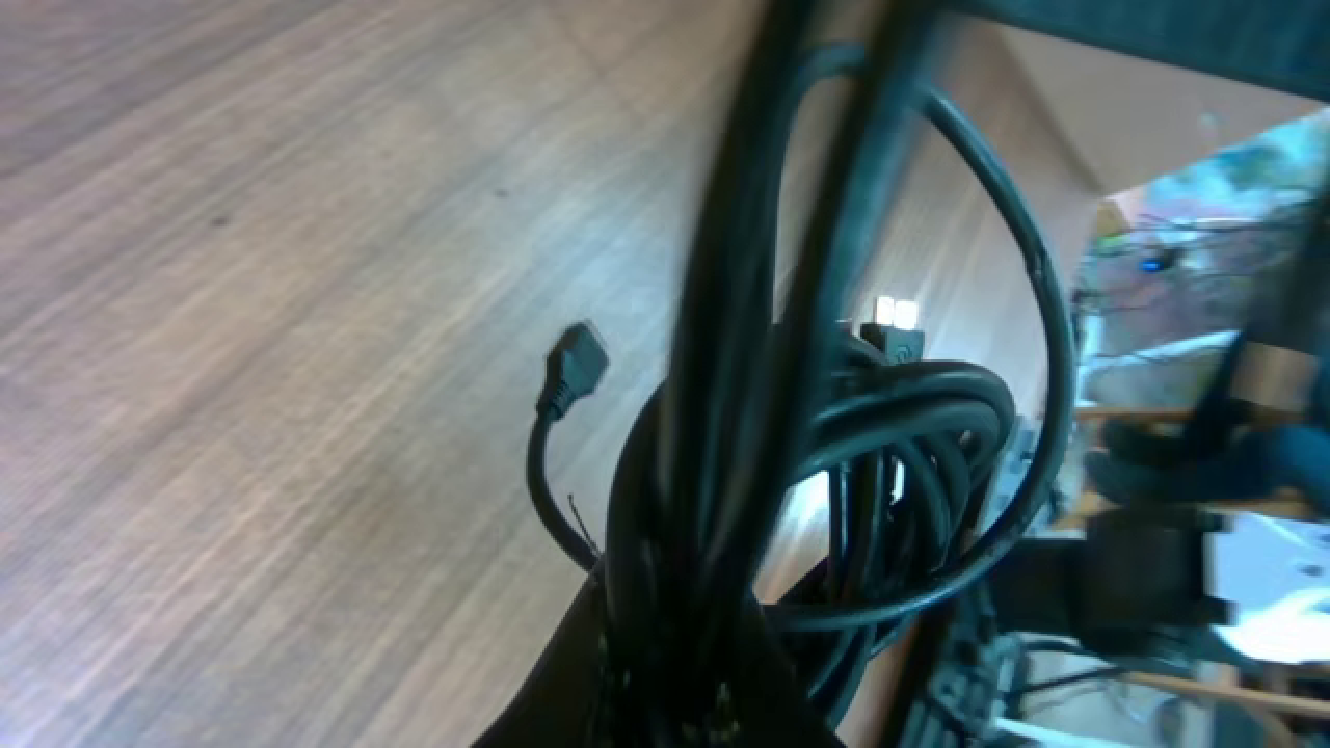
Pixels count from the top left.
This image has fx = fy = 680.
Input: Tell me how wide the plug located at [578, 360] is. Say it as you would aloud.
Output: Three centimetres
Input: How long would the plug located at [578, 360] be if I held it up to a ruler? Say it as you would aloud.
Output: Five centimetres
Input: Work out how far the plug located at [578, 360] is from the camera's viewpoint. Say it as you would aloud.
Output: Thirty-five centimetres
